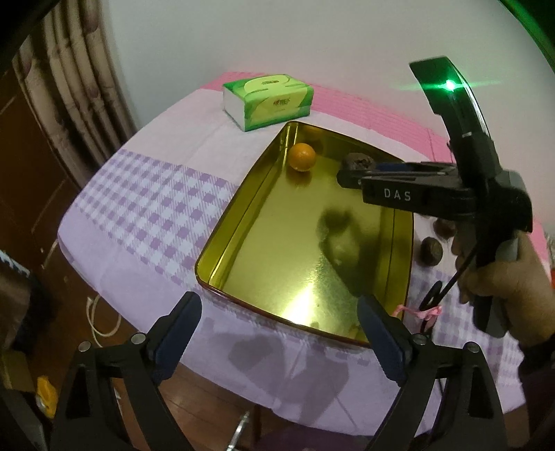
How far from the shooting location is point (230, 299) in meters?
0.150

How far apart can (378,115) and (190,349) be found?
0.533 m

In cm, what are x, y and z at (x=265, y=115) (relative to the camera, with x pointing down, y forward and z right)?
(-19.2, 30.4, -2.1)

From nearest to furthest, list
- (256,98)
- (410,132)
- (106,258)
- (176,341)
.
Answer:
(176,341), (106,258), (256,98), (410,132)

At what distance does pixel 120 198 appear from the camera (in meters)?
0.243

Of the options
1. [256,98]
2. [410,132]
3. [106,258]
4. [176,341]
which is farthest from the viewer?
[410,132]

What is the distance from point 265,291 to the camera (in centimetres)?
20.0

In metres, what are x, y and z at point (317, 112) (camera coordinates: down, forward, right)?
(-0.237, 0.363, 0.076)

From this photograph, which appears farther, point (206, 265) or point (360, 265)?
point (360, 265)

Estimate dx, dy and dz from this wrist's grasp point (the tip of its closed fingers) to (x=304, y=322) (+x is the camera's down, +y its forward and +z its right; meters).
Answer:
(0.047, 0.057, 0.024)

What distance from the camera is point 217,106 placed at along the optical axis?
1.179 feet

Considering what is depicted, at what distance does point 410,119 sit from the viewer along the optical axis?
401 mm

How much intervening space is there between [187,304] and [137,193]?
9.31 inches

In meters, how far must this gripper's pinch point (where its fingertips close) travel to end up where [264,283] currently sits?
0.075

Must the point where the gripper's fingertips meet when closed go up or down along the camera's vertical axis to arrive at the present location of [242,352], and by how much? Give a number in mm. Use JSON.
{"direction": "down", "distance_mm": 73}

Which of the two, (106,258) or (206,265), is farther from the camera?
(106,258)

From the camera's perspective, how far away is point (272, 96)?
0.923 ft

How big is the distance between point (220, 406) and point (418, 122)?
1.038m

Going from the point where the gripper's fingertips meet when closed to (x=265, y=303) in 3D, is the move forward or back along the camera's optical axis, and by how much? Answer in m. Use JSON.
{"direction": "forward", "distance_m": 0.064}

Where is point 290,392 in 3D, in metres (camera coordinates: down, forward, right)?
(0.143, 0.155, 0.011)

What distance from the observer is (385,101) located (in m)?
0.399

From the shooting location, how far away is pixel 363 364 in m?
0.167

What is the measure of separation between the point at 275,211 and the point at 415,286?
0.614 ft

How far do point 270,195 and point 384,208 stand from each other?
151 mm

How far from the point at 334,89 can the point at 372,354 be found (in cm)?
55.0

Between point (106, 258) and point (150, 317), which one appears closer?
point (150, 317)

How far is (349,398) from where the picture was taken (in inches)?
5.92
